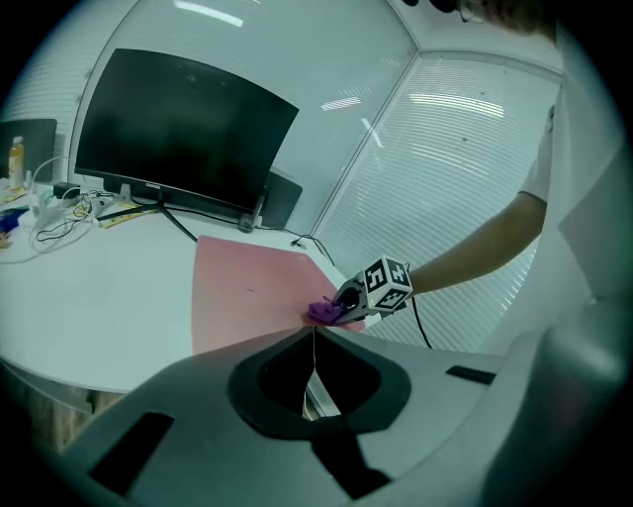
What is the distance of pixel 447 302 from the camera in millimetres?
404

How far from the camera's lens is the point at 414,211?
0.532 meters

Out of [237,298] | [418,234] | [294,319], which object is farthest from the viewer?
[418,234]

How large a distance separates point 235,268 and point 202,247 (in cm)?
12.0

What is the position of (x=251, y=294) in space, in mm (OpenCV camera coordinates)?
(-142, 94, 319)

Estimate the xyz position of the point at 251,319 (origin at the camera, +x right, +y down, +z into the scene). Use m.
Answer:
(-0.121, 0.128, 0.263)

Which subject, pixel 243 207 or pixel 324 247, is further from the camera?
pixel 324 247

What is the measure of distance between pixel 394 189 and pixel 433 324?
1.914 ft

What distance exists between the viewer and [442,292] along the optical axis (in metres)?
0.423

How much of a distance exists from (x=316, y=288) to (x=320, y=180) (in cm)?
57.6

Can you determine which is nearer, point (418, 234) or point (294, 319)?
point (294, 319)

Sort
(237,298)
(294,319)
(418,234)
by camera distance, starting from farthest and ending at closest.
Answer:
1. (418,234)
2. (294,319)
3. (237,298)

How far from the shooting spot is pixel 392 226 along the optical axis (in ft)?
1.977

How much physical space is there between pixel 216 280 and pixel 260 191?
29.7 cm

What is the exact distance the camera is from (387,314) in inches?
11.49

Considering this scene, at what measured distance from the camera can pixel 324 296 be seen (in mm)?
457

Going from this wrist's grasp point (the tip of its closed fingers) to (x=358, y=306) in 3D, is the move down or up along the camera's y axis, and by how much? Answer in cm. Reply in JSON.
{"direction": "down", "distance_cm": 6.6}

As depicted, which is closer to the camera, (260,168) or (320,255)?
(260,168)

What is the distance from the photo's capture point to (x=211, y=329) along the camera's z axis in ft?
0.662

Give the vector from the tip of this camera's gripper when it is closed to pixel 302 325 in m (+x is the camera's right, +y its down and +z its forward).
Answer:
(-0.035, 0.108, 0.204)

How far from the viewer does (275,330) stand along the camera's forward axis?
0.269m

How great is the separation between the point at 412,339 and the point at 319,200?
0.803 metres

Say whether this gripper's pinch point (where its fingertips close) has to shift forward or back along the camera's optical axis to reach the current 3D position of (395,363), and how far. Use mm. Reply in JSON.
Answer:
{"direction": "back", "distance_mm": 58}

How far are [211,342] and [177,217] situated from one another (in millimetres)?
462

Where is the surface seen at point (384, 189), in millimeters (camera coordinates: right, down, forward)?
(336, -305, 644)

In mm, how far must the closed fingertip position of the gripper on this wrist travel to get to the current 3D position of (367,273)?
204

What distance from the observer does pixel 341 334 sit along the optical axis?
9.1 cm
